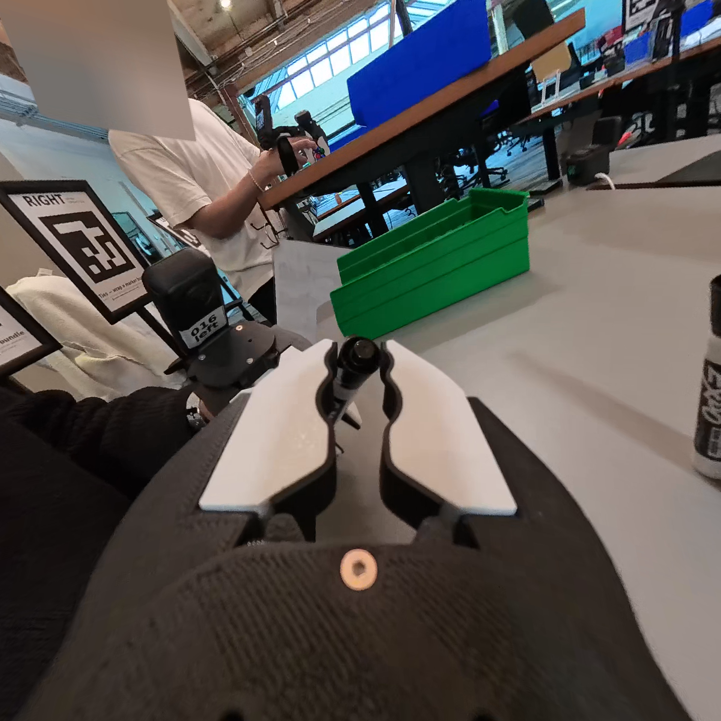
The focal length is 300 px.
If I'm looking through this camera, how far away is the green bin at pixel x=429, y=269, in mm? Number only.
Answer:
417
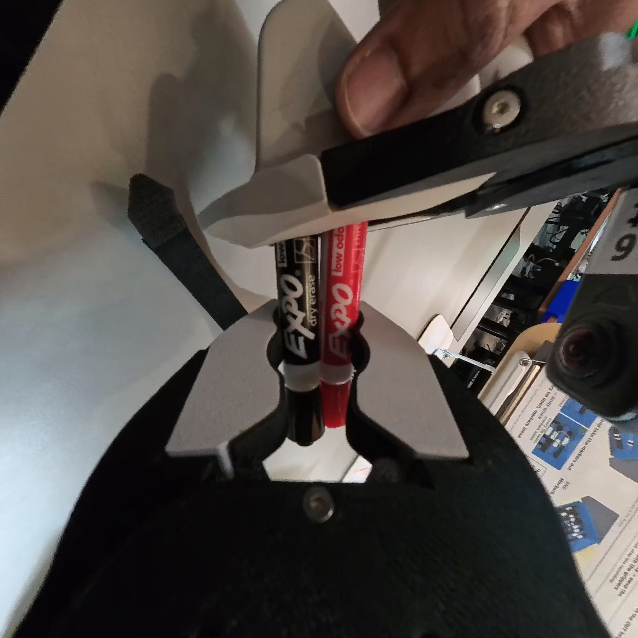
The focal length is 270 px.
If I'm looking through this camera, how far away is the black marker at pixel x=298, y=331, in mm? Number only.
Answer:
107
